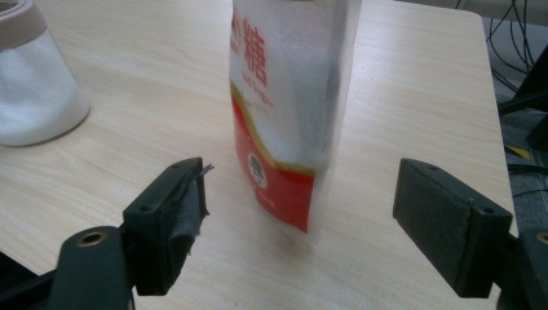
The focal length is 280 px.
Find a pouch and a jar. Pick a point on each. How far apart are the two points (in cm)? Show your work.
Pouch: at (284, 110), depth ≈ 11.4 cm
Jar: at (35, 83), depth ≈ 20.5 cm
Gap in the image plane ≈ 18.3 cm
Depth gap = 20.5 - 11.4 = 9.1 cm
Total distance = √(gap in the image plane² + depth gap²) = √(18.3² + 9.1²) = 20.4 cm
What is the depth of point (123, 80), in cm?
29.8
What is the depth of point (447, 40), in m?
0.371
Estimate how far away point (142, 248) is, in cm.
6.7
